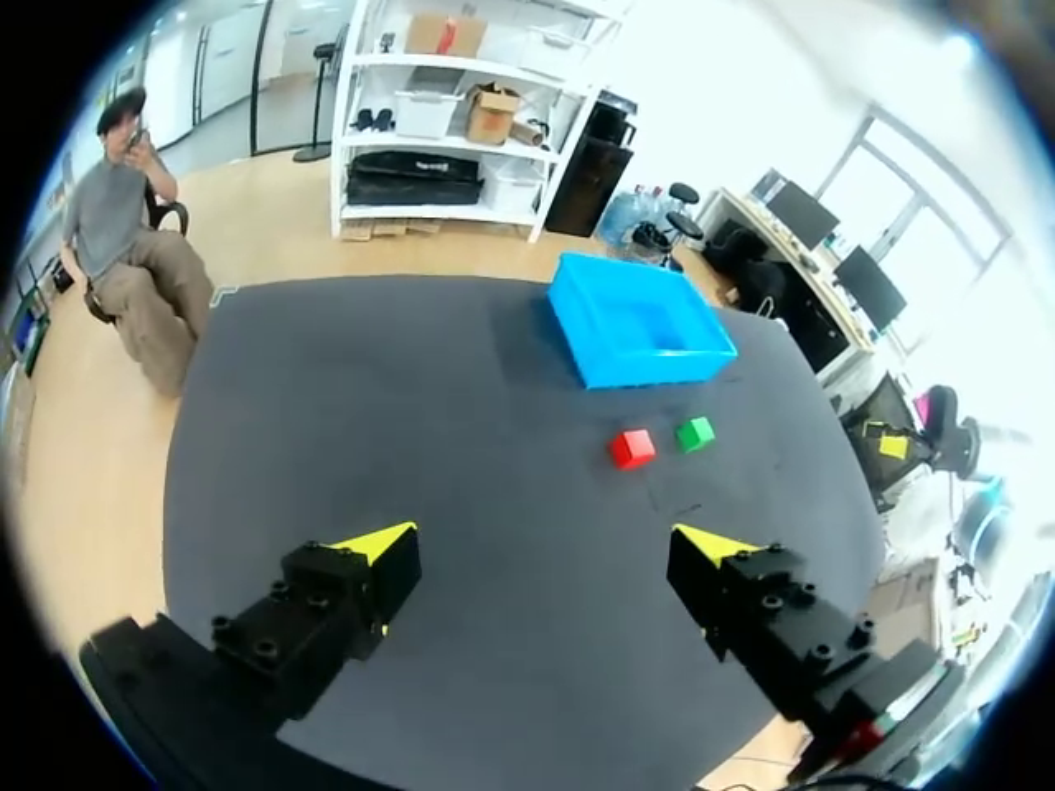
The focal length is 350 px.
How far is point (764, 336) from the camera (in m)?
0.66
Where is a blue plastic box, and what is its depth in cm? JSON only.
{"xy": [638, 325], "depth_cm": 48.4}
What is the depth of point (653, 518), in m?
0.33
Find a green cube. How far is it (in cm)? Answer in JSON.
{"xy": [698, 432], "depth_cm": 37.5}
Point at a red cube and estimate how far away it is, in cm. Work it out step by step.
Pixel: (632, 449)
Edges: (611, 455), (652, 442)
Size in pixels = √((652 - 611)² + (455 - 442)²) = 43 px
Physical size ≈ 4.4 cm
Depth = focal length × physical size / size in pixels = 350 × 4.4 / 43 = 35.8 cm
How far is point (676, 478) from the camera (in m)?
0.36
